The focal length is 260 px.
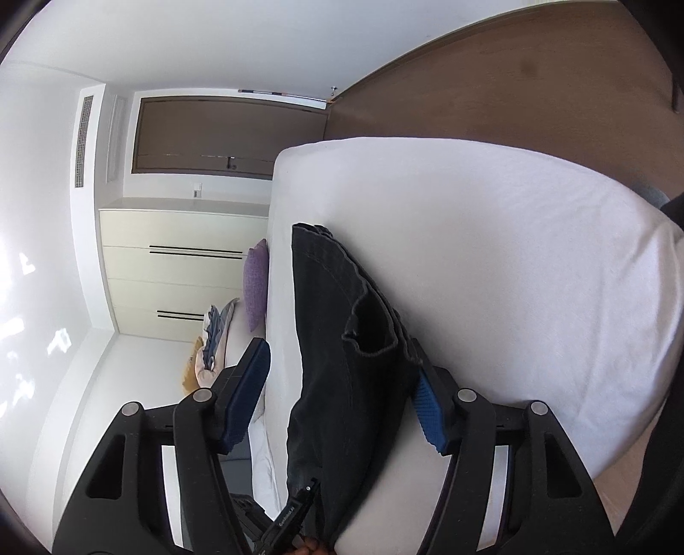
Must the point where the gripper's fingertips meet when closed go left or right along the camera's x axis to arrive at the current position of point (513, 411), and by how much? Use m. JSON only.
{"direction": "right", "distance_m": 0.066}

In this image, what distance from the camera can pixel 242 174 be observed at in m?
2.846

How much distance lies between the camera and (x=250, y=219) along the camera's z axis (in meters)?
2.430

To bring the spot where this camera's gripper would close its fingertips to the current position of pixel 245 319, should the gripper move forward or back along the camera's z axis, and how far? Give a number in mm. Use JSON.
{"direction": "forward", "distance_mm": 1150}

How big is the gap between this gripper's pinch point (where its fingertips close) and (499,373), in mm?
82

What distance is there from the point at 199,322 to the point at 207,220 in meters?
1.176

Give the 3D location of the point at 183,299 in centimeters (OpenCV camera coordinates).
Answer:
(-169.8, 26.7, 246.8)

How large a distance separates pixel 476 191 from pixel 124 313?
10.898 ft

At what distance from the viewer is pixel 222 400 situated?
0.228 feet

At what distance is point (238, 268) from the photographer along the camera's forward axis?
8.418 feet

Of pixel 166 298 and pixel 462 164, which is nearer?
pixel 462 164

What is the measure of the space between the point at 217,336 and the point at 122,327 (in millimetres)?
2216

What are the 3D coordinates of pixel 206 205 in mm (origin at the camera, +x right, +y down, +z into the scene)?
(-1422, -724, 2451)

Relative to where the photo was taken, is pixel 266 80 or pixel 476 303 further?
pixel 266 80

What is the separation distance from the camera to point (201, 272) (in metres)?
2.435

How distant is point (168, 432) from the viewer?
0.170 ft

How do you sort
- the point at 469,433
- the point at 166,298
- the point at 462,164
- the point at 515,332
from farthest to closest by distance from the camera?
the point at 166,298 > the point at 462,164 > the point at 515,332 > the point at 469,433

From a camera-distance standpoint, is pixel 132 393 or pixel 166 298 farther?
pixel 166 298

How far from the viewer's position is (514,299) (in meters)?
0.109

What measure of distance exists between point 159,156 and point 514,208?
3486 millimetres

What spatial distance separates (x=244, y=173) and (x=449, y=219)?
3186 mm

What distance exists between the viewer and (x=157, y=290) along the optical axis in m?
2.311

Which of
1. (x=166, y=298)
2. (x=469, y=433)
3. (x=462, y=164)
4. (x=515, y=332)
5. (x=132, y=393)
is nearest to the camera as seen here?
(x=469, y=433)

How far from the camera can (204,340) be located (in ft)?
3.938

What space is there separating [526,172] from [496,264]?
5.1cm

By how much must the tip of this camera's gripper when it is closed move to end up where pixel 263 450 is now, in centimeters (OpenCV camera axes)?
(-44.7, 96.5, 108.0)

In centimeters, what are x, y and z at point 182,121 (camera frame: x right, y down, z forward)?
(-188.9, -182.6, 232.7)
